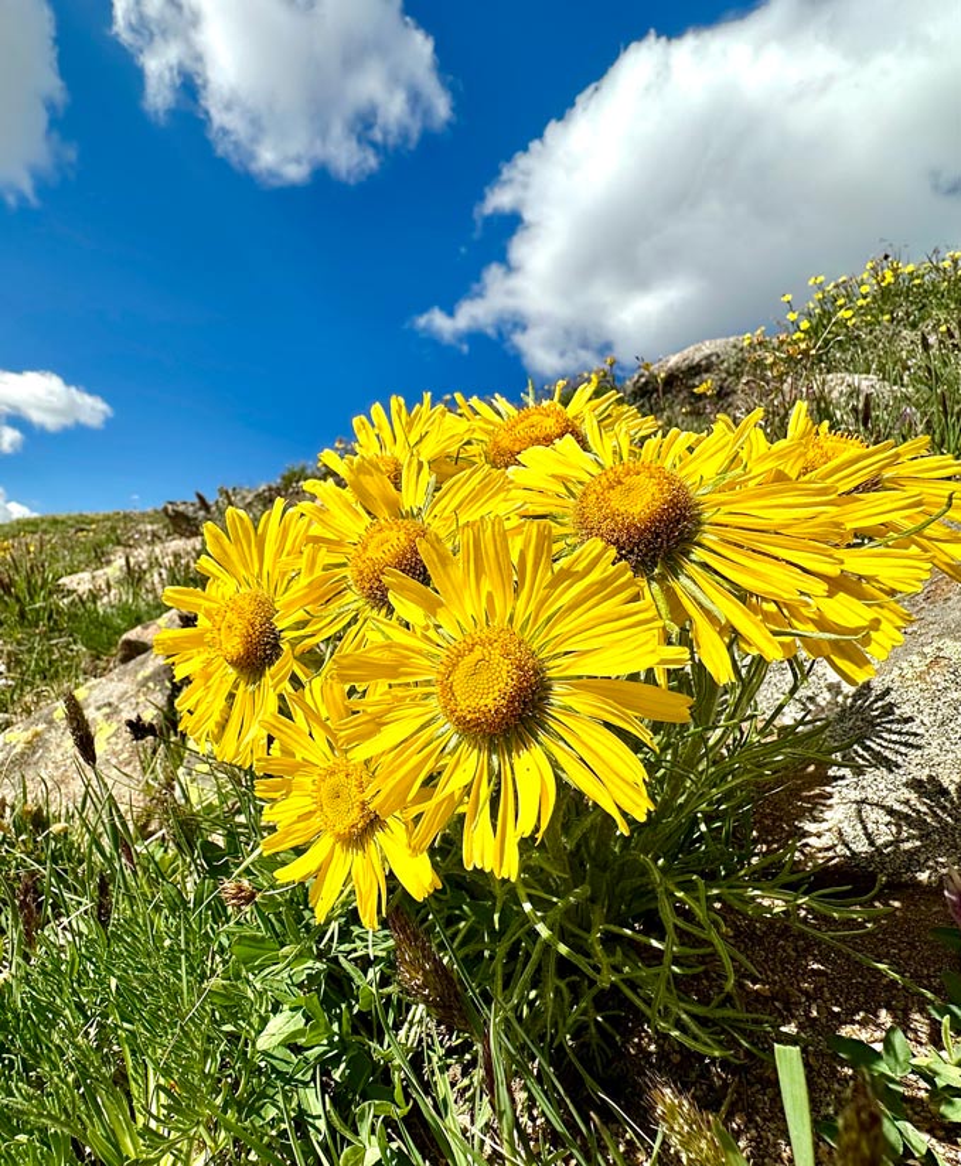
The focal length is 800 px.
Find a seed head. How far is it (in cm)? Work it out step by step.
Location: (426, 974)
Opposite edges: (389, 911), (472, 1035)
Size in the image = √((472 − 389)² + (1035 − 911)²) = 149 px
Actual size ≈ 3.3 cm
Depth = focal length × actual size / size in the image = 800 × 3.3 / 149 = 17.7 cm
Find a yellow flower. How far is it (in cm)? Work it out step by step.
Location: (508, 688)
Opposite edges: (394, 811), (623, 565)
Size in the image = √((623 − 394)² + (811 − 565)²) = 336 px
Actual size ≈ 7.4 cm
Depth = focal length × actual size / size in the image = 800 × 7.4 / 336 = 17.6 cm
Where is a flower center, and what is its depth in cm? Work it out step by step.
Location: (637, 514)
Opposite edges: (578, 498), (697, 528)
Size in the image = √((697 − 578)² + (528 − 498)²) = 123 px
Actual size ≈ 2.8 cm
Depth = focal length × actual size / size in the image = 800 × 2.8 / 123 = 18.2 cm
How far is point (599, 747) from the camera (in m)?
0.167
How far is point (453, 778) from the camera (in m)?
0.173
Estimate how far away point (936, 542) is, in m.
0.182
